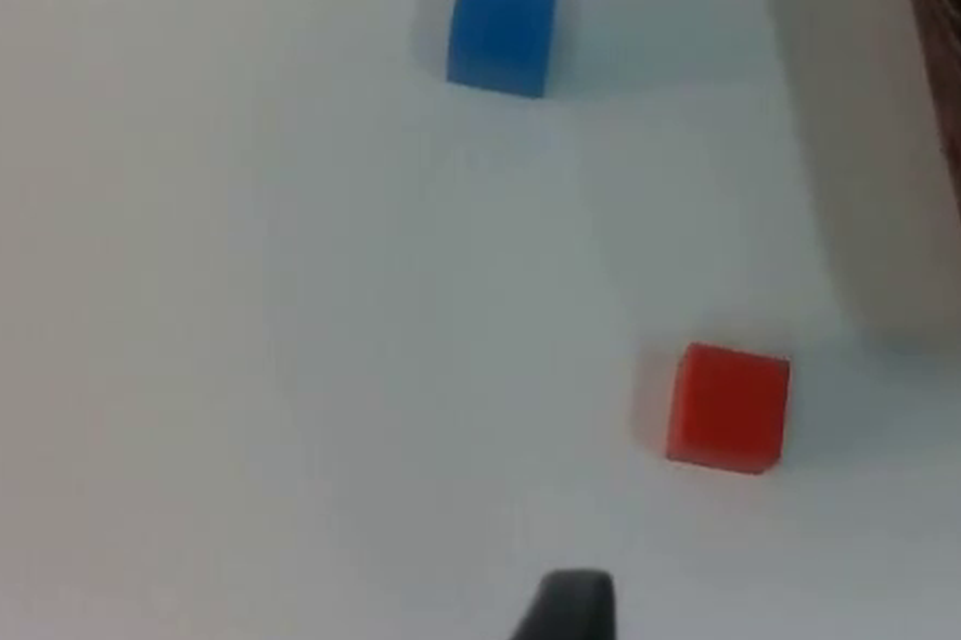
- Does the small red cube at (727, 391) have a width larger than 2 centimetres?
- Yes.
